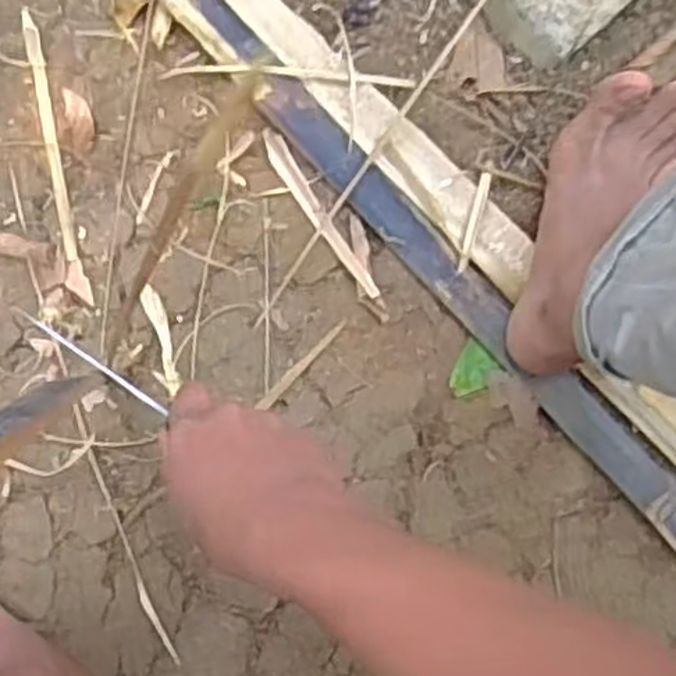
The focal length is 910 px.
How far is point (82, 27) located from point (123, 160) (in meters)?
0.11

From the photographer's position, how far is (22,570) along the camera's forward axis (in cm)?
65.1

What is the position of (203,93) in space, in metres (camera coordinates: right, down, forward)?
(-0.105, -0.189, 0.706)

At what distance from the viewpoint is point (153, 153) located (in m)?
0.70

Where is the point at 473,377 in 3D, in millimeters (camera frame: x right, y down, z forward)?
(102, 30, 708)

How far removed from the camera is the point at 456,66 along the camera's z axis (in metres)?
0.71

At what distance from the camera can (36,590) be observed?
0.65m

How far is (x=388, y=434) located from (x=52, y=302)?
0.892ft

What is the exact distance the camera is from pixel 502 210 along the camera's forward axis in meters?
0.72

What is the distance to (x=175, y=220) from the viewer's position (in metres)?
0.69

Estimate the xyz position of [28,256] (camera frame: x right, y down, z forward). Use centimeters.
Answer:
(-23.4, -6.2, 67.4)

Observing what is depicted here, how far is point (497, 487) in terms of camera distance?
2.315 ft

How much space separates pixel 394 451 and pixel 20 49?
0.43 metres

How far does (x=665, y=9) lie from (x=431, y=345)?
13.08 inches

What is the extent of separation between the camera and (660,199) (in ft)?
1.89

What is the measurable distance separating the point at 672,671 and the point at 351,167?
478 millimetres

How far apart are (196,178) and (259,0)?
0.14 metres

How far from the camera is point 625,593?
2.331 feet
